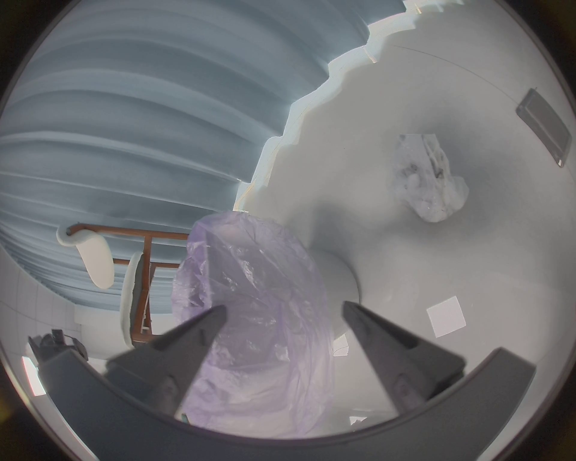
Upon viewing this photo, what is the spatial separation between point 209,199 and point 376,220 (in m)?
0.623

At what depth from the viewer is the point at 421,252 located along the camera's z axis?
17.2 cm

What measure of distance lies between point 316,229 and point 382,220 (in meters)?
0.142

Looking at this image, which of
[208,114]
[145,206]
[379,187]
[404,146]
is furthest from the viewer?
[145,206]

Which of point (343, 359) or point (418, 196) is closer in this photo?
point (418, 196)

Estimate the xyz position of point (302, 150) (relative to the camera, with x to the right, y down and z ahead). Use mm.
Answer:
(45, -221, 396)

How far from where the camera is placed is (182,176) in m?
0.528

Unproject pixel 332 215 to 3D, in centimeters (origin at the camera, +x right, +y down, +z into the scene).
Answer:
(9.3, -3.0, 30.5)

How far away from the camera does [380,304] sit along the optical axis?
212 millimetres

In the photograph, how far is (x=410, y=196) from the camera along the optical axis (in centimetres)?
17.3

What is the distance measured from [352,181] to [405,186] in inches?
4.20

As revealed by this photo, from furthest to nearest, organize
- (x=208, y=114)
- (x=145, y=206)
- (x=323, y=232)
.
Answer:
(x=145, y=206), (x=208, y=114), (x=323, y=232)

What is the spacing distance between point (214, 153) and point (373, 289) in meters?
0.577

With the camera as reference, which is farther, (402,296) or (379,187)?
(379,187)

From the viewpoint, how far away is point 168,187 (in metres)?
0.506

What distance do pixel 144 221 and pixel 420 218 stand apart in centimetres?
93.2

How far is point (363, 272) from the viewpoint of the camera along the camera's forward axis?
0.803ft

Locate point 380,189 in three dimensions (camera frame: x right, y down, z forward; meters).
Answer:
(0.155, -0.068, 0.228)

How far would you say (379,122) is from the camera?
0.225 meters

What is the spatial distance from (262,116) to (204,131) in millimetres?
199

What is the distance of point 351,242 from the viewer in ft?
0.885

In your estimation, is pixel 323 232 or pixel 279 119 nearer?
pixel 323 232

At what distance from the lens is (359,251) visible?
255 millimetres
